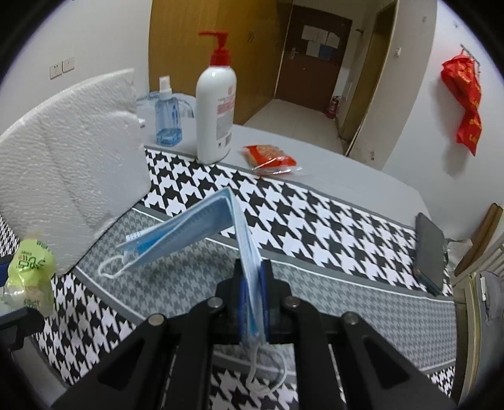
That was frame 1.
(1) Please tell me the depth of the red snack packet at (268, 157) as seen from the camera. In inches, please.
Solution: 10.7
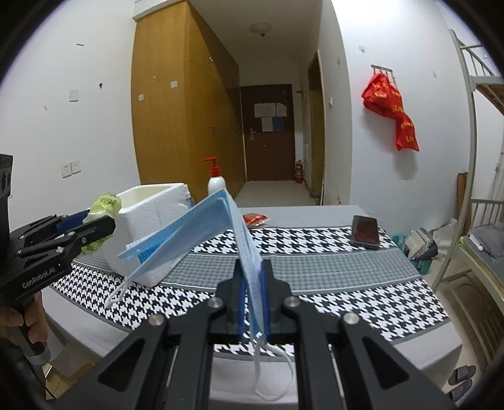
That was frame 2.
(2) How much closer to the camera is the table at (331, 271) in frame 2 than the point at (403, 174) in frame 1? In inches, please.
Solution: 24.7
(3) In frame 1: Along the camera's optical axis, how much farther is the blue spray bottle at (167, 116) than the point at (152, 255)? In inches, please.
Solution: 6.5
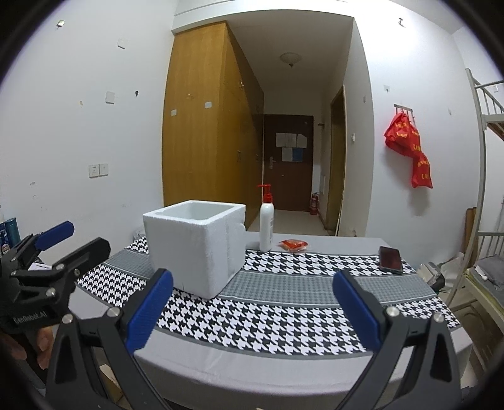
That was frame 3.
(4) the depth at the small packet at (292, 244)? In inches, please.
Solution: 22.6
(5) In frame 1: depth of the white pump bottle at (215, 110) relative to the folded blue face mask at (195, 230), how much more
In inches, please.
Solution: 3.6
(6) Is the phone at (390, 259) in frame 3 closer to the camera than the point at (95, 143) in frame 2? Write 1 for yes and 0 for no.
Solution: 1
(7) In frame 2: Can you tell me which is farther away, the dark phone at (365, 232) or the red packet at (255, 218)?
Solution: red packet
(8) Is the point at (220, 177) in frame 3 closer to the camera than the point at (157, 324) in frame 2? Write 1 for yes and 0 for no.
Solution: 0
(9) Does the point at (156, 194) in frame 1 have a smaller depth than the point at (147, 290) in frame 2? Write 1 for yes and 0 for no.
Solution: 1
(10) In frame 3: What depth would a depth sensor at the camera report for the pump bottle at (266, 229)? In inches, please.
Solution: 21.9
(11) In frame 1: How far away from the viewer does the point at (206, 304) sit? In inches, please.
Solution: 3.0
